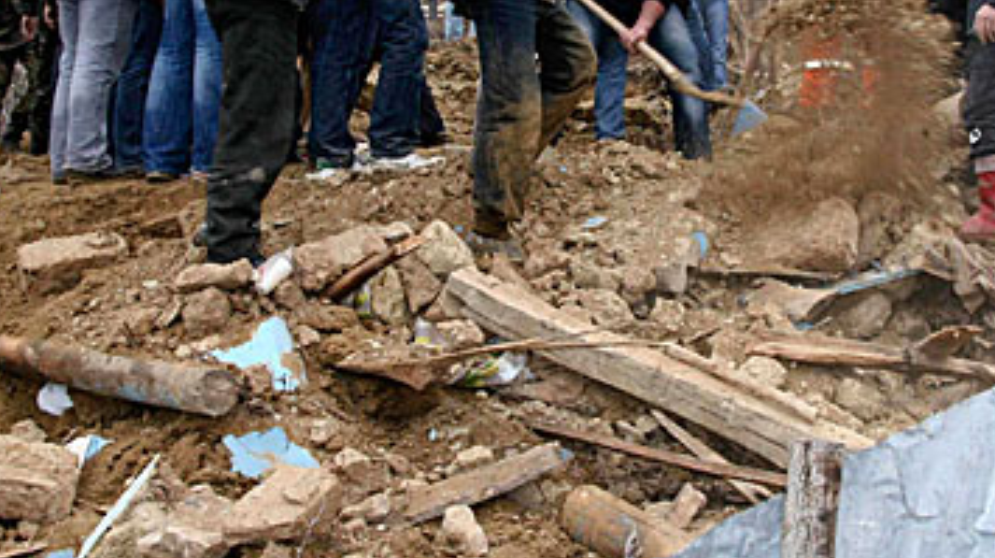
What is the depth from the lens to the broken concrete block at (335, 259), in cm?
409.0
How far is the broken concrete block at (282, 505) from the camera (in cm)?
288.1
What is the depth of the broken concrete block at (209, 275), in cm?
380.9
